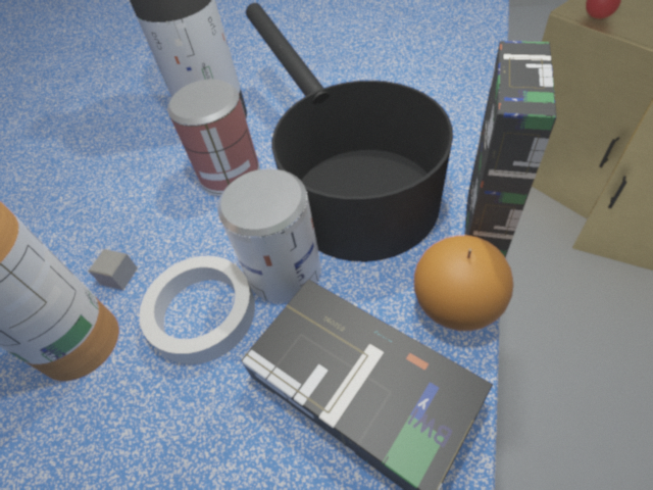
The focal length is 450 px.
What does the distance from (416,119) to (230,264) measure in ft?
0.806

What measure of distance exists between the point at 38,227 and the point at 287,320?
13.81 inches

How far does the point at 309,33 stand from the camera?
0.733 meters

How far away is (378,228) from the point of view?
40.7 cm

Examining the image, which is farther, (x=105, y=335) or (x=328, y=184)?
(x=328, y=184)

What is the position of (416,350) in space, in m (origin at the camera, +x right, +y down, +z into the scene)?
(0.070, 0.082, 0.349)

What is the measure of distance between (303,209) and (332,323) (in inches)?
3.76

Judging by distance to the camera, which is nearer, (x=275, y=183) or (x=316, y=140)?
(x=275, y=183)

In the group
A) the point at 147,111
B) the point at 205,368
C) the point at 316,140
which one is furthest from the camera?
the point at 147,111

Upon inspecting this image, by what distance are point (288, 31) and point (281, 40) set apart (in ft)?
0.863

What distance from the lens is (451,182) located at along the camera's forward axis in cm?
50.4

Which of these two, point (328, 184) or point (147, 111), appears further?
point (147, 111)

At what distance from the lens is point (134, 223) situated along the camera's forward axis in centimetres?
51.7

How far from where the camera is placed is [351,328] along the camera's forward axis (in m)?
0.366

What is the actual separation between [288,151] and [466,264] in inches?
8.92

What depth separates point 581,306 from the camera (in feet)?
4.612

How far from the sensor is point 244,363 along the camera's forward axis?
1.181ft

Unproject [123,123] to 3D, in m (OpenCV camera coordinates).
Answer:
(-0.285, -0.172, 0.637)

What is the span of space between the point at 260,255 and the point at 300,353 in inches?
3.33

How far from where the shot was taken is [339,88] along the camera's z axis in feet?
1.567

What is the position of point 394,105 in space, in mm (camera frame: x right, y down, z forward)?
(73, -150, 485)

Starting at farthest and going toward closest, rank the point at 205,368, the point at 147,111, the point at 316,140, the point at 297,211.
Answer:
1. the point at 147,111
2. the point at 316,140
3. the point at 205,368
4. the point at 297,211

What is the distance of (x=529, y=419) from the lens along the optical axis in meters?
1.225
